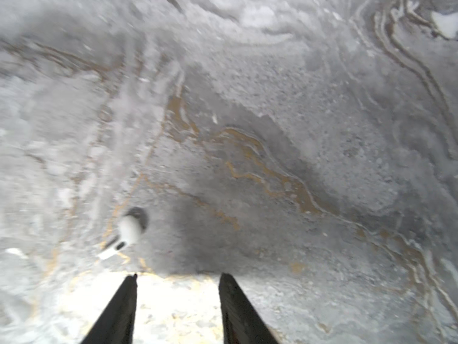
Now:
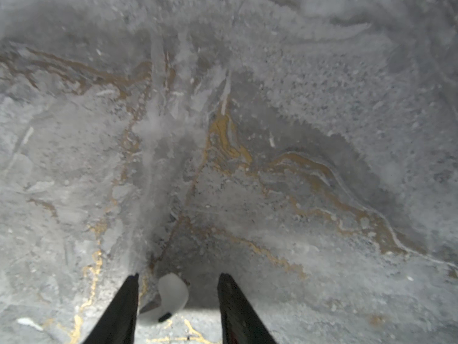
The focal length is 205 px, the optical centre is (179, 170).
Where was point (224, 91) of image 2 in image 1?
[179, 80]
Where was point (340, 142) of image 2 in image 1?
[268, 122]
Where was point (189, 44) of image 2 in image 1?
[154, 44]
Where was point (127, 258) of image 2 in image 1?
[97, 204]
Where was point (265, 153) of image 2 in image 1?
[209, 128]
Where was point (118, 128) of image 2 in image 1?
[97, 103]
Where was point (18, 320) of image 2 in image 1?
[8, 250]
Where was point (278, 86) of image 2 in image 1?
[220, 77]
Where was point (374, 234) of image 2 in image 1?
[295, 196]
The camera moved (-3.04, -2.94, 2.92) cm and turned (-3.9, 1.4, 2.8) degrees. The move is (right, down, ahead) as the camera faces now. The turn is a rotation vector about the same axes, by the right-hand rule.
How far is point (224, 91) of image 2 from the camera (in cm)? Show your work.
Match in image 1: (179, 80)
Lens distortion: small, but non-square pixels can throw off triangulation
Depth by eye ≈ 10.9 cm
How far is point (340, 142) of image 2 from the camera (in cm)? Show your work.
Match in image 1: (268, 122)
Lens distortion: small
Corrected for the turn = (268, 122) rotated by (3.9, -1.4, -2.8) degrees = (261, 103)
Shift in x = 261 - 340 = -79 px
Pixels from centre = 261 - 179 = 82 px
Depth = (focal length × move right - pixels from centre × move ahead) / shift = (205 × (-3.04) - 82 × 2.92) / (-79) = (-623.2 - 239.44) / (-79) = -862.64 / (-79) = 10.9 cm
